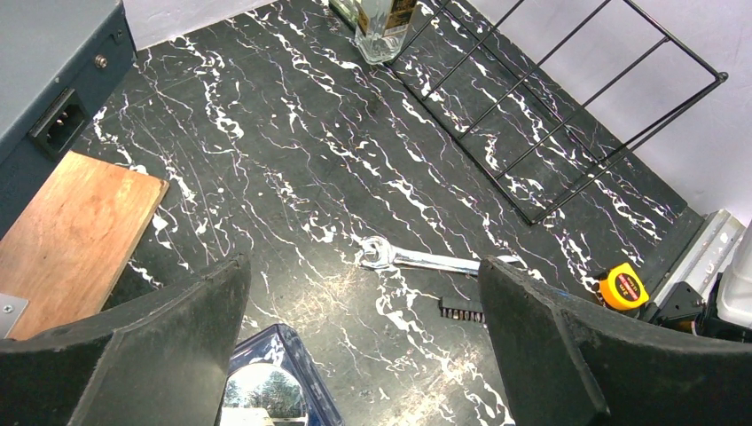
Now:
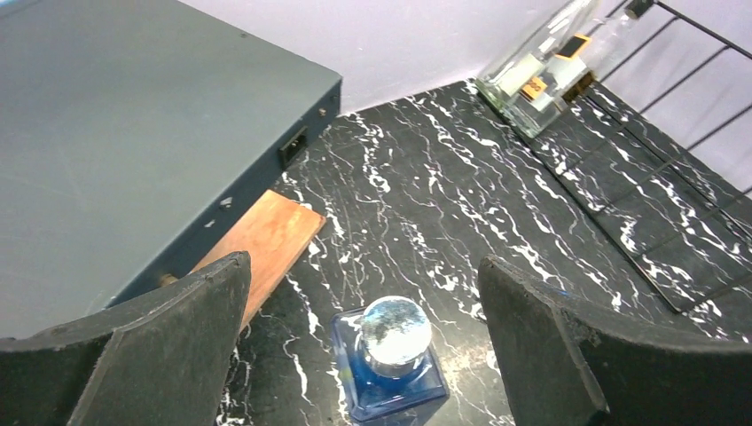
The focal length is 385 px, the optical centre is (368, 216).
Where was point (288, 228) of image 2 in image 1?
[118, 203]
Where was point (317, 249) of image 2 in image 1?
[164, 223]
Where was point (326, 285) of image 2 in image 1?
[185, 264]
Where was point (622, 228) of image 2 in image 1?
[486, 147]
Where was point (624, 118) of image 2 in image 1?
[479, 29]
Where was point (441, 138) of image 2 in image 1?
[295, 63]
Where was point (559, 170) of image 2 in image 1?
[424, 92]
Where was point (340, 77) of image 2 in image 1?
[118, 4]
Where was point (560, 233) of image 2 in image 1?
[431, 161]
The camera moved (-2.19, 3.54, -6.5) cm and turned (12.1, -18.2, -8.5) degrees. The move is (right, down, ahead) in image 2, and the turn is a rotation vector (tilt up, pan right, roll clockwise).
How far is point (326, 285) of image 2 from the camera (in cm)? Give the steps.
Same point in image 1: (185, 264)
Lens distortion: small
Without the rotation = (185, 264) rotated by (-12.1, 18.2, 8.5) degrees = (304, 324)
Disparity in y = 324 − 285 = 39 px
Pixels from centre = 324 − 216 = 108 px
Depth = (focal length × move down − pixels from centre × move ahead) / disparity = (385 × 3.54 − 108 × (-6.5)) / 39 = (1362.9 − (-702)) / 39 = 2064.9 / 39 = 52.9 cm
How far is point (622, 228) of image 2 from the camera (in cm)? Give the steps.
Same point in image 1: (486, 147)
Lens distortion: small
Without the rotation = (486, 147) rotated by (-12.1, 18.2, 8.5) degrees = (642, 256)
Disparity in y = 256 − 228 = 28 px
Pixels from centre = 256 − 216 = 40 px
Depth = (focal length × move down − pixels from centre × move ahead) / disparity = (385 × 3.54 − 40 × (-6.5)) / 28 = (1362.9 − (-260)) / 28 = 1622.9 / 28 = 58.0 cm
